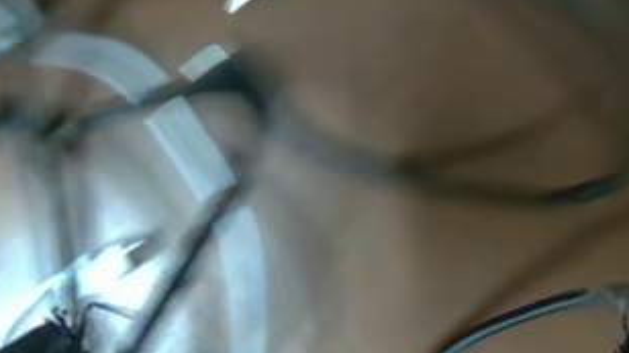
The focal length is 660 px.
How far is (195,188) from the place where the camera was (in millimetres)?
222

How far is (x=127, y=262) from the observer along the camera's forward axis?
22.4cm

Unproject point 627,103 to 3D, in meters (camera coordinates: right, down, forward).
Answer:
(0.105, -0.025, 0.217)

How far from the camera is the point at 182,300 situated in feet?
0.735

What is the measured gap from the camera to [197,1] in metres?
0.220

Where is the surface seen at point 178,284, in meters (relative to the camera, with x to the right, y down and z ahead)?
(-0.045, 0.036, 0.224)

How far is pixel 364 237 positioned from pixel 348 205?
1.2cm

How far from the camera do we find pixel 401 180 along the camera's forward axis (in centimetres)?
22.0

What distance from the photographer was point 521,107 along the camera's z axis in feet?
0.715

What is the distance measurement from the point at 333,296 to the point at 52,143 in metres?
0.107

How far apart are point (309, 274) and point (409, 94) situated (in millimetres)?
68

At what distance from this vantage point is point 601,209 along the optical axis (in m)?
0.219

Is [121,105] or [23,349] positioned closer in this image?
[23,349]

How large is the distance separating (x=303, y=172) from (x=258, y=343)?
59mm

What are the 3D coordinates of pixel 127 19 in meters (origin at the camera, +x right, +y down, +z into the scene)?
(-0.062, -0.053, 0.220)

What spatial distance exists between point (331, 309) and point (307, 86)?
0.074 meters

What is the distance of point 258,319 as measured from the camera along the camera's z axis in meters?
0.224

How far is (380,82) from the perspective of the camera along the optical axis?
219 mm

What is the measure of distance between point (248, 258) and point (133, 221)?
0.040 metres
